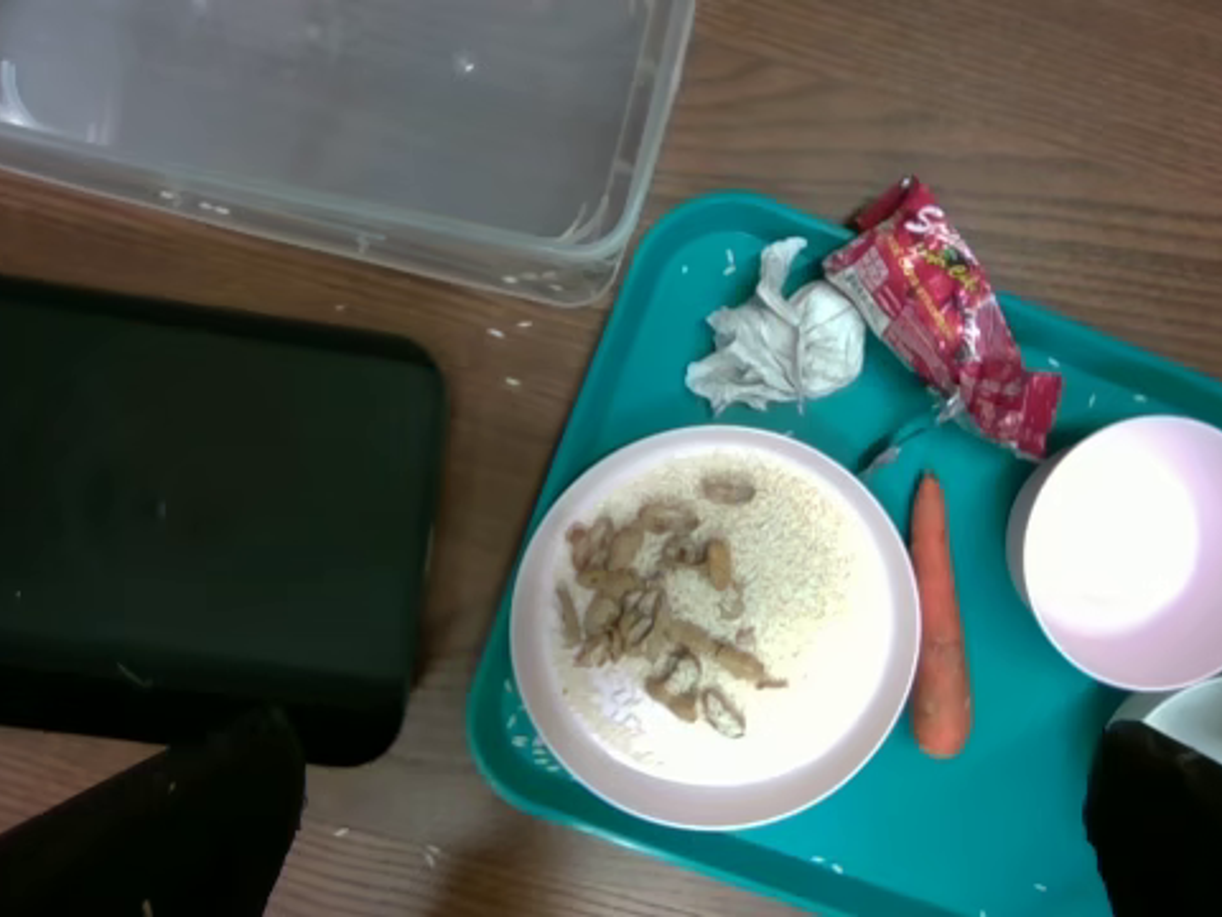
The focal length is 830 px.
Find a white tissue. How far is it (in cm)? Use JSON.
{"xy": [787, 357], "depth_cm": 36.1}
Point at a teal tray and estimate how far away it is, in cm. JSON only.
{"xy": [945, 836], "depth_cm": 40.7}
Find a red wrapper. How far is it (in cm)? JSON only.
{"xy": [907, 271], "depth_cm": 36.1}
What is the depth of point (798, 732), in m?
0.39
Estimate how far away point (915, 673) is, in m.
0.38
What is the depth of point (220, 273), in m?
0.38
